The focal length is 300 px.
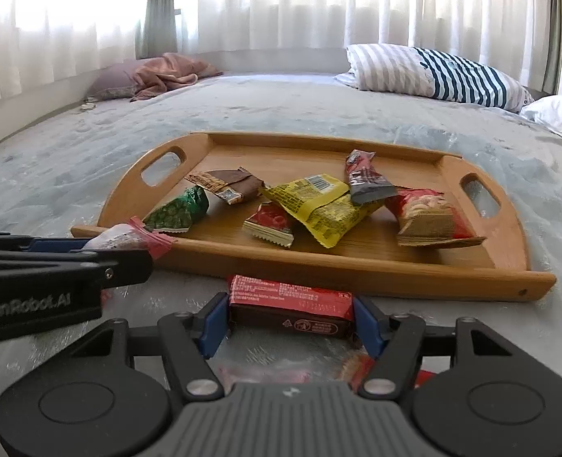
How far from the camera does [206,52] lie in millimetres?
1522

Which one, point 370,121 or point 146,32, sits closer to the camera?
point 370,121

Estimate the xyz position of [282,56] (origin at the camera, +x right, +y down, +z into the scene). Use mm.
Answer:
(-2, -946, 1483)

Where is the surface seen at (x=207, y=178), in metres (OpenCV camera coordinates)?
(-0.064, -0.044, 0.259)

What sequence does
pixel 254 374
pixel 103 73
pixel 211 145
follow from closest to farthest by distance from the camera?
pixel 254 374
pixel 211 145
pixel 103 73

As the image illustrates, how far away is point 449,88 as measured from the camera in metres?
0.994

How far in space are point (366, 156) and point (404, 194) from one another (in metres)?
0.087

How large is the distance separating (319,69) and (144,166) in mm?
1488

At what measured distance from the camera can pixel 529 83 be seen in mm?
1165

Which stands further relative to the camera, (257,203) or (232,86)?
(232,86)

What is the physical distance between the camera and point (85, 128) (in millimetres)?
589

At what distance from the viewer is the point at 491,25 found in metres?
1.081

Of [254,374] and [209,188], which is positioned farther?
[209,188]

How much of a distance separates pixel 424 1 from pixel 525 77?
28.91 inches

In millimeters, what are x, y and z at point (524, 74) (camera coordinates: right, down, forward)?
(1392, -889, 1155)

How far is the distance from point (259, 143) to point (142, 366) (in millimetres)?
327

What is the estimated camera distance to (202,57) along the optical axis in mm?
1541

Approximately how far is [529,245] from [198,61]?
1579 mm

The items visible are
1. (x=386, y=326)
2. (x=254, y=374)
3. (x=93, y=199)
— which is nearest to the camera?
(x=386, y=326)

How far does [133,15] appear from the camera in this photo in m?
1.166

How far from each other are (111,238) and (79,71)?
1.318 m

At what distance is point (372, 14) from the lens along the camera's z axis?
4.108ft

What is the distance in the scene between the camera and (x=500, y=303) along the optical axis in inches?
6.56
